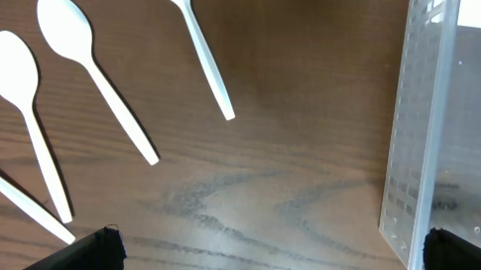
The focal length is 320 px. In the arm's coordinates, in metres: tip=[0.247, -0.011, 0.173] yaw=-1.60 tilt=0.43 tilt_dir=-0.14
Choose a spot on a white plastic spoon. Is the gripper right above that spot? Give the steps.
White plastic spoon: at (13, 66)
Where the gripper would land: (257, 165)
Gap right in the image ≈ -0.207 m
Gap up in the image ≈ 0.083 m
Image right, in the arm's axes = (cos(yaw), sin(yaw)) = (cos(-1.60), sin(-1.60)) = (-0.029, -1.000)
Image up, in the arm's axes = (-sin(yaw), cos(yaw)) = (1.000, -0.029)
Move = gap right × image right + gap up × image up = -0.207 × (-0.029, -1.000) + 0.083 × (1.000, -0.029) = (0.089, 0.205) m
Target = tip + move = (0.247, -0.011) + (0.089, 0.205) = (0.336, 0.194) m
Distance to move = √(0.089² + 0.205²) = 0.223 m
Lined up (within 0.02 m)? 0.223 ≥ 0.02, so no
